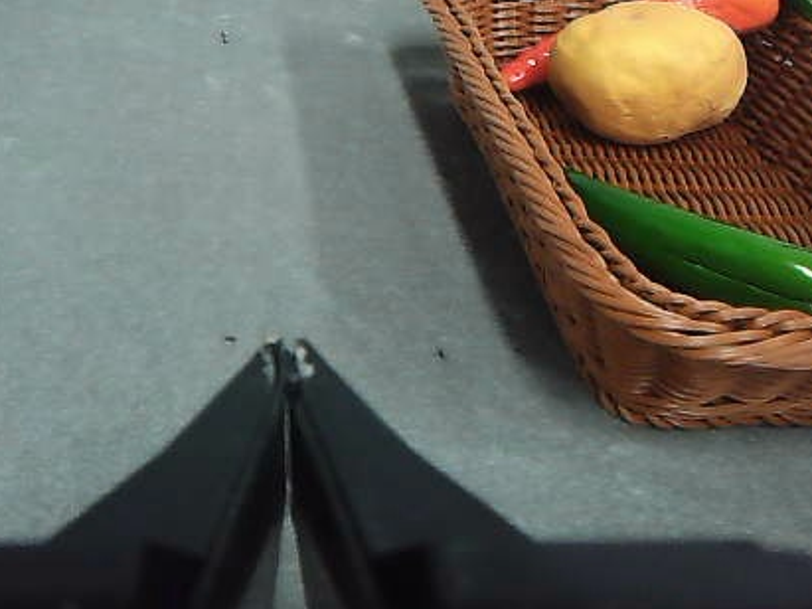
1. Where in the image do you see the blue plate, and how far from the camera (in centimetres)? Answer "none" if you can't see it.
none
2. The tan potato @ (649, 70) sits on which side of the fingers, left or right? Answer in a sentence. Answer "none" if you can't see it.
That's right.
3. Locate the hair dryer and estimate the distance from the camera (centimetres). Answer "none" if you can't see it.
none
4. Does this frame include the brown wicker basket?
Yes.
